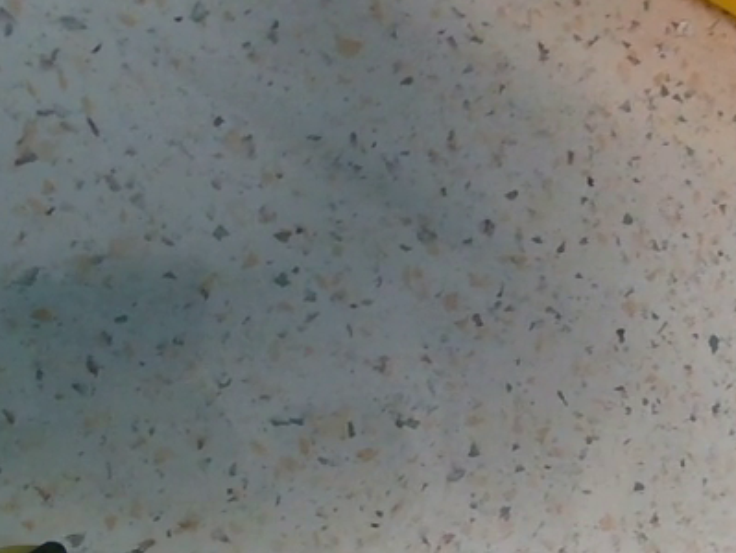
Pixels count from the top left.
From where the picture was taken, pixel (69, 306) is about 4.9 inches away.
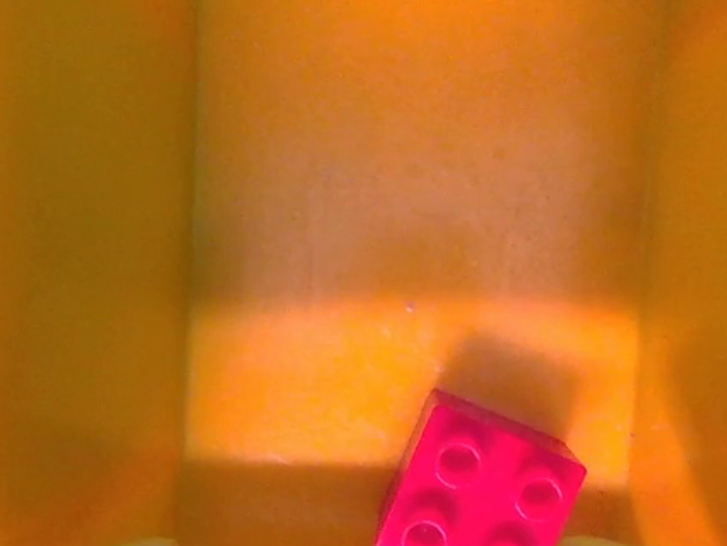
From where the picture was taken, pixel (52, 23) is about 3.7 inches away.
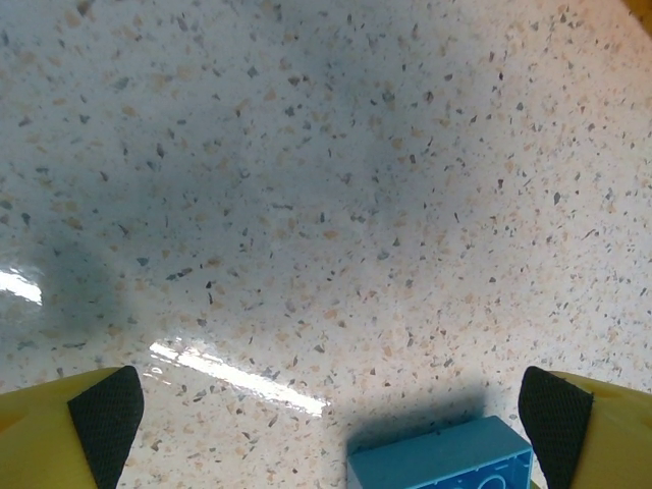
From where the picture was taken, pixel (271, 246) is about 4.6 inches away.
